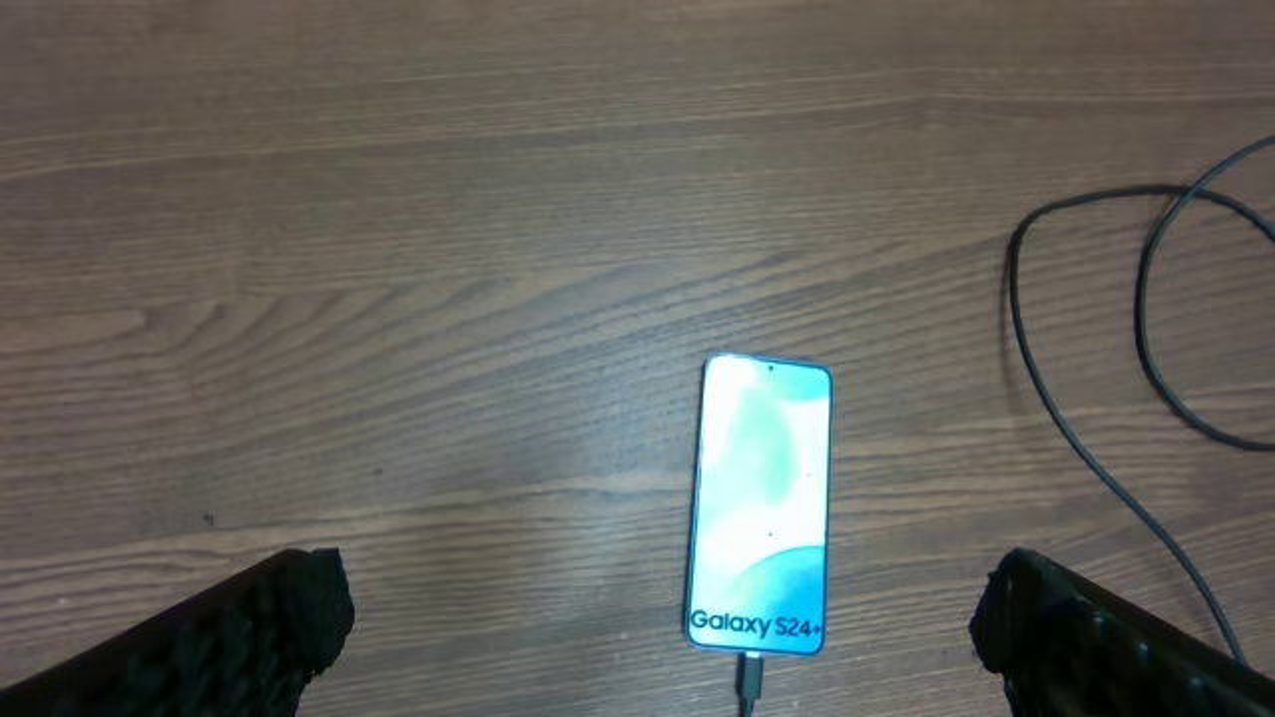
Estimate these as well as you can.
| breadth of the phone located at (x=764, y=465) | 7.4 centimetres |
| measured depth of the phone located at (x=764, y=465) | 35.7 centimetres |
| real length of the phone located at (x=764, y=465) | 15.6 centimetres |
